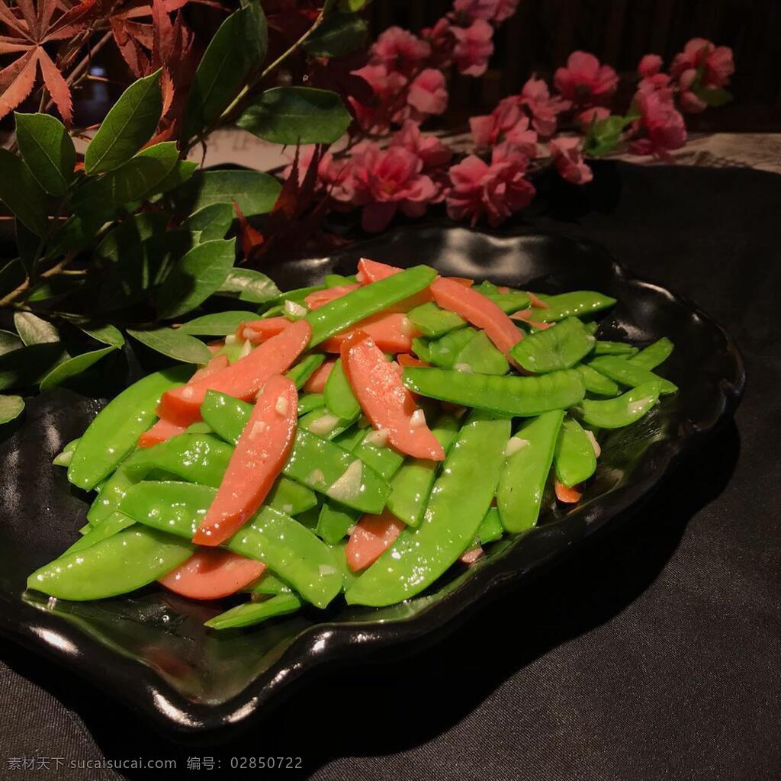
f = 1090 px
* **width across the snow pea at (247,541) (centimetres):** 1.7
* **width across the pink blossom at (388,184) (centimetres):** 4.4
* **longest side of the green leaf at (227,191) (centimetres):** 4.6
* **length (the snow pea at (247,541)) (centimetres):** 7.3
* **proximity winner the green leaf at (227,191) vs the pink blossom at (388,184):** green leaf
